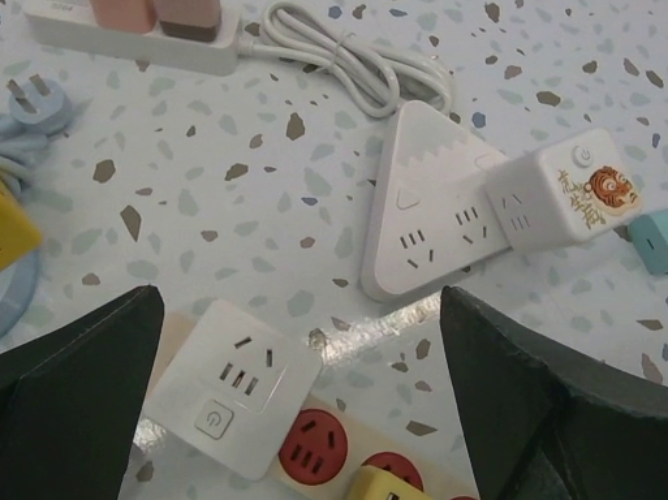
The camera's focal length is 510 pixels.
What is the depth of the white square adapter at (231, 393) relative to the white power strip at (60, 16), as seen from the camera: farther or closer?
closer
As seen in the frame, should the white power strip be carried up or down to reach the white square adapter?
down
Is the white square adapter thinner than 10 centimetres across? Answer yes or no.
Yes
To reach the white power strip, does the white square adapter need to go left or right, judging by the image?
left
